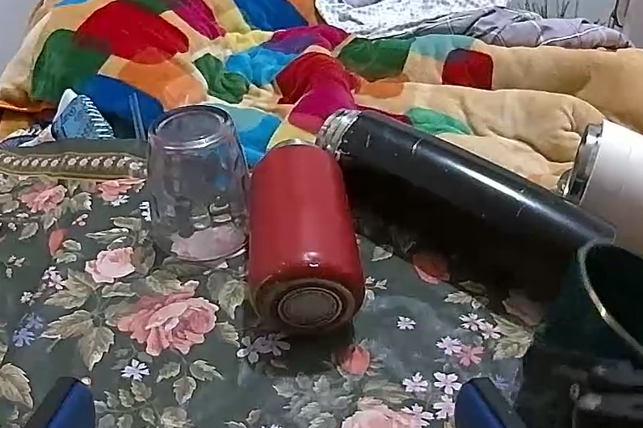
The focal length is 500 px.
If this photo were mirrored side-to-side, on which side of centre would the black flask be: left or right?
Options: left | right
left

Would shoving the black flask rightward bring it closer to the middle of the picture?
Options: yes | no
no

